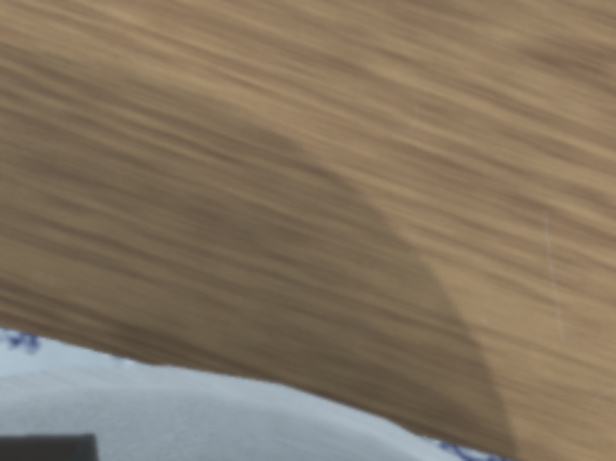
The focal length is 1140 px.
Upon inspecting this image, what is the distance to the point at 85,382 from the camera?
172mm

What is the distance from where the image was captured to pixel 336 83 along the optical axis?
19.8 cm

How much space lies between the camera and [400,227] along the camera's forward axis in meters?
0.204

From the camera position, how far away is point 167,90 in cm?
20.3

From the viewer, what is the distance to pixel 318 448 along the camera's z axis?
19.7 cm

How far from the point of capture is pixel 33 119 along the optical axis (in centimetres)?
20.8

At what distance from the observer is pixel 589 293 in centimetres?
20.2

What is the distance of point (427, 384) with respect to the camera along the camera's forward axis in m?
0.211

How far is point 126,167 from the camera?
20.8 cm
